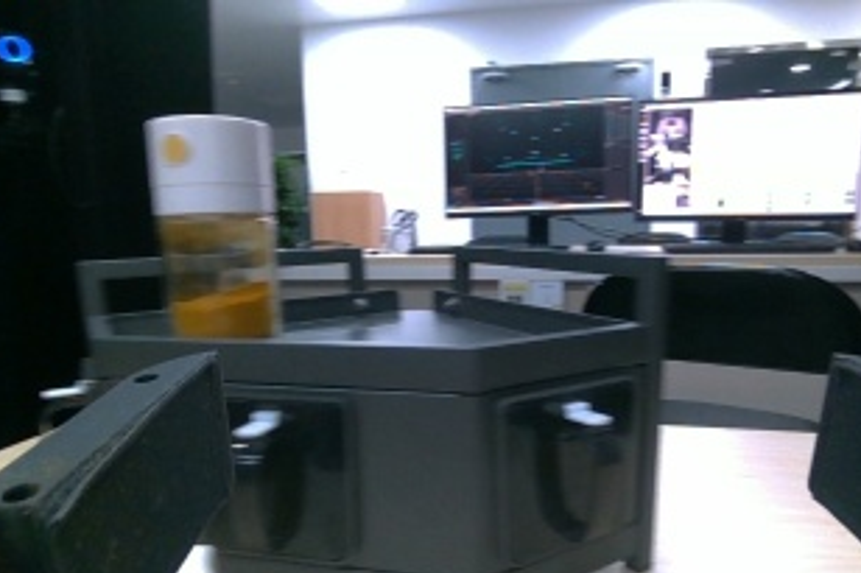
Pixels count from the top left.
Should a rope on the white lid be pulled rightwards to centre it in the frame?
yes
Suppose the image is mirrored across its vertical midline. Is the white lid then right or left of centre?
right
